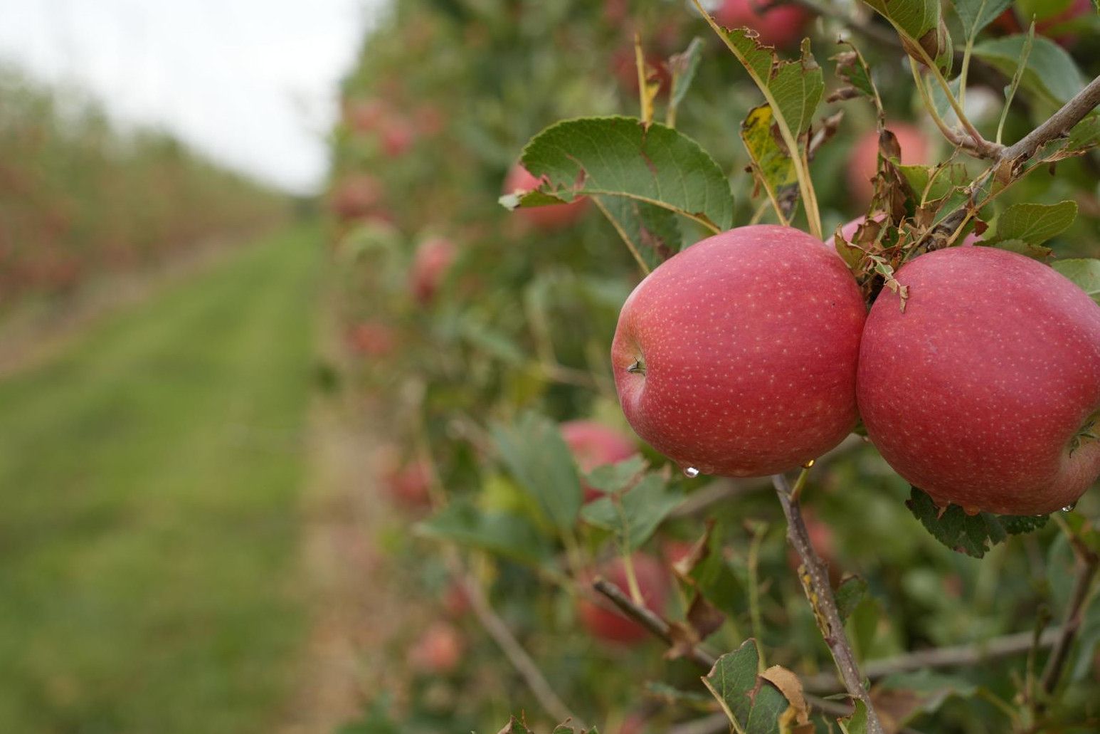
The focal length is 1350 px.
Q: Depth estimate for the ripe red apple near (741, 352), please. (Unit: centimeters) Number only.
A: 37.0
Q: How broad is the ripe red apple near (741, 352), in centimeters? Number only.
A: 7.3
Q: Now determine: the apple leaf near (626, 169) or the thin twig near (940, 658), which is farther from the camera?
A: thin twig
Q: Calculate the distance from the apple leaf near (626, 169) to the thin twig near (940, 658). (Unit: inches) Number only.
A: 11.9
